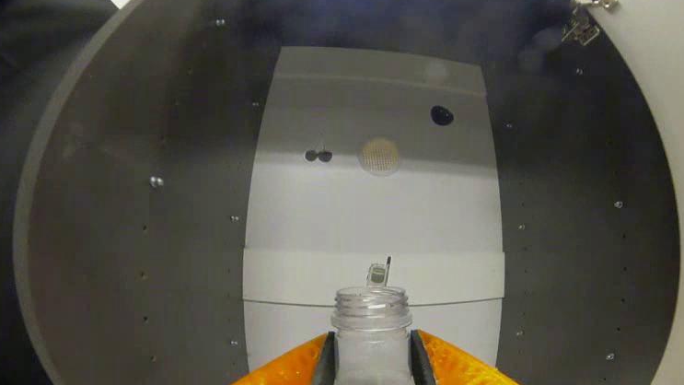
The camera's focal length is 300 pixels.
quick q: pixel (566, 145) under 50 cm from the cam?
yes
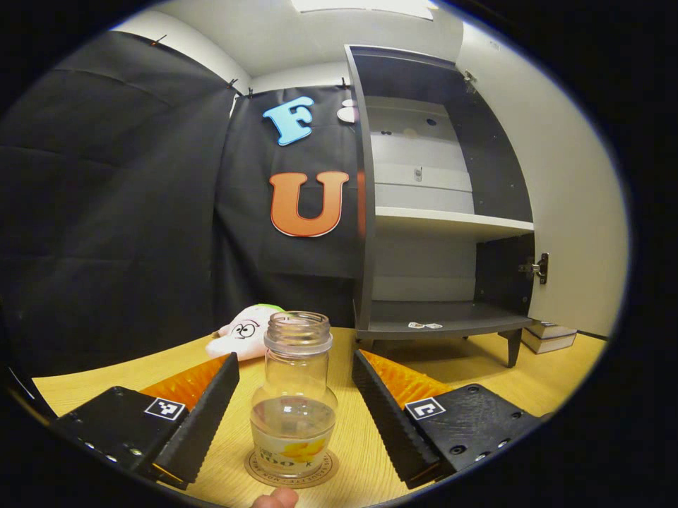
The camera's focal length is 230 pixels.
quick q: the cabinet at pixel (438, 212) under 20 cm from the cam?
no
